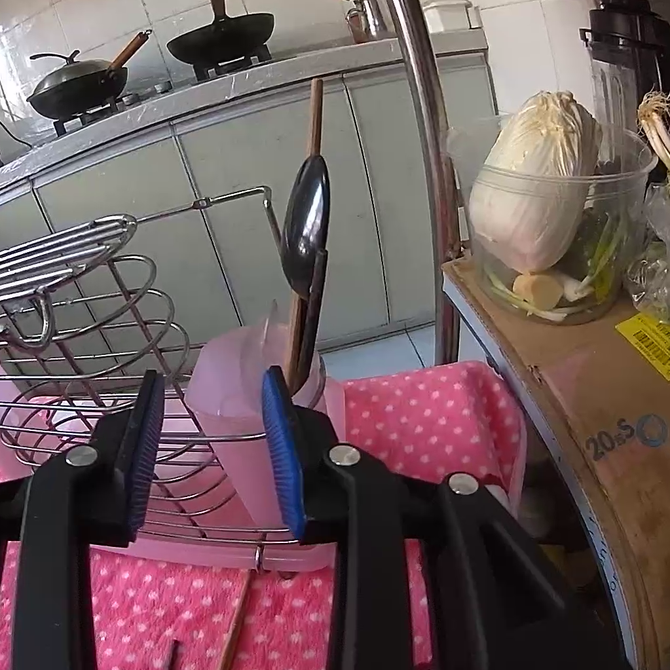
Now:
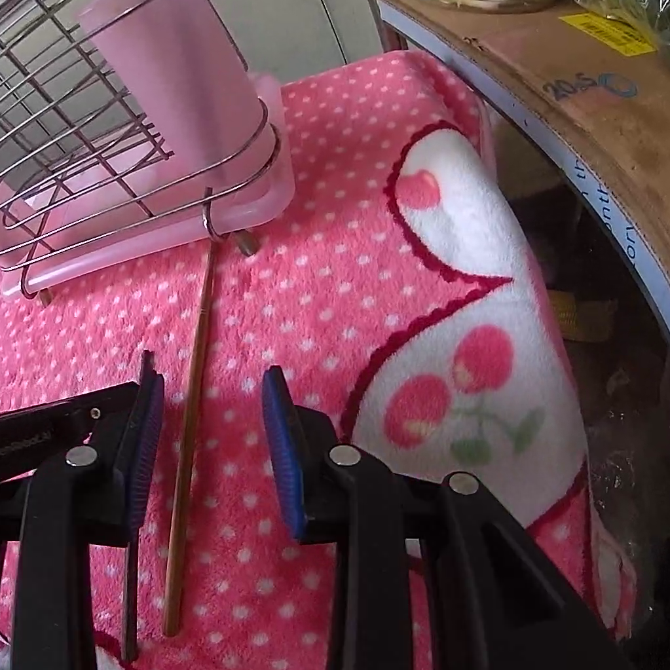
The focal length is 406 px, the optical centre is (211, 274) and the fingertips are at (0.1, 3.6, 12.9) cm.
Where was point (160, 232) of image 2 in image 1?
[208, 550]
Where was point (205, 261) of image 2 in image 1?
[242, 573]
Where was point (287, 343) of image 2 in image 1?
[307, 668]
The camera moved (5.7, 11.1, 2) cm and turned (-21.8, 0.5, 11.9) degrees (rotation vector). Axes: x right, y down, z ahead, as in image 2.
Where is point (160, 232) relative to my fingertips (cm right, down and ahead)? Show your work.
In image 1: (208, 550)
Lens distortion: too large to triangulate
Depth by eye ≈ 24.9 cm
Right of the camera = (x - centre x) * depth / focal length = (160 - 211) * 24.9 / 406 = -3.1 cm
Down from the camera = (y - centre y) * depth / focal length = (232 - 274) * 24.9 / 406 = -2.6 cm
From the fingertips = (right, down, depth) - fingertips = (-3.1, -2.6, 24.9) - (0.1, 3.6, 12.9) = (-3.2, -6.2, 12.0) cm
Is that point where the fingertips would close? no
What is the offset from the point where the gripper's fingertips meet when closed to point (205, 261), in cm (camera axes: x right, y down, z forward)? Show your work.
In image 1: (242, 573)
Lens distortion: too large to triangulate
Depth by eye ≈ 26.8 cm
Right of the camera = (x - centre x) * depth / focal length = (205 - 211) * 26.8 / 406 = -0.4 cm
Down from the camera = (y - centre y) * depth / focal length = (261 - 274) * 26.8 / 406 = -0.9 cm
From the fingertips = (right, down, depth) - fingertips = (-0.4, -0.9, 26.8) - (0.1, 3.6, 12.9) = (-0.5, -4.5, 13.9) cm
Is that point where the fingertips would close? no
